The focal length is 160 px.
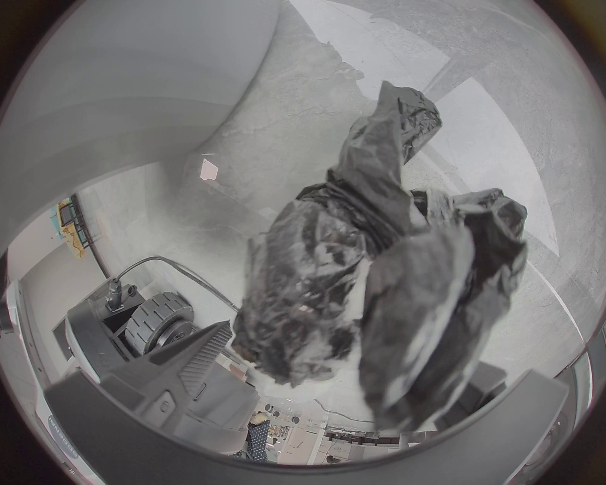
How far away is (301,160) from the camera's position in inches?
3.68

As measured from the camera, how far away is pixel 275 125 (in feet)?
0.287

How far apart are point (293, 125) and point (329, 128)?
0.070 ft

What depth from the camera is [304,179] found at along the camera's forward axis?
0.098 meters

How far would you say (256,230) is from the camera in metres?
0.127

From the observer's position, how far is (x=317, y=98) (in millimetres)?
75

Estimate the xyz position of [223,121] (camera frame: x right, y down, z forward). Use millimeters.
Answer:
(-60, -91, 99)

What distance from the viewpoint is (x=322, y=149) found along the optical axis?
8.9 centimetres

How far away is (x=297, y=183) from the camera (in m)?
0.101

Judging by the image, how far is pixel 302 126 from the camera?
84 millimetres

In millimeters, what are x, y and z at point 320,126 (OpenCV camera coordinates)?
(11, -68, 83)

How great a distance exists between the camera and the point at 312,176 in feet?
0.316

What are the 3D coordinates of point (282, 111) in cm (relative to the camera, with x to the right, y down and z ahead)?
(-1.2, -7.8, 8.2)

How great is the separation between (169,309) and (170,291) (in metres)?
0.075

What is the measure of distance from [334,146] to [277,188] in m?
0.045
